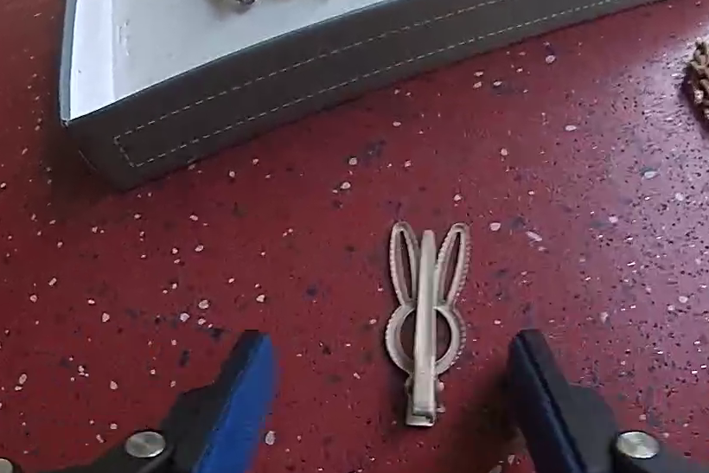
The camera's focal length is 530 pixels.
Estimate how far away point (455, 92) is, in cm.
17.7
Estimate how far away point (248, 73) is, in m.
0.15
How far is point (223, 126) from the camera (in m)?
0.16
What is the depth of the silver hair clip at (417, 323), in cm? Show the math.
Physical size ~ 1.9 cm
Endpoints: (389, 322), (464, 326)
Size in pixels = sqrt((464 - 389)**2 + (326 - 322)**2) = 75 px
Depth = focal length * physical size / size in pixels = 530 * 1.9 / 75 = 13.4 cm
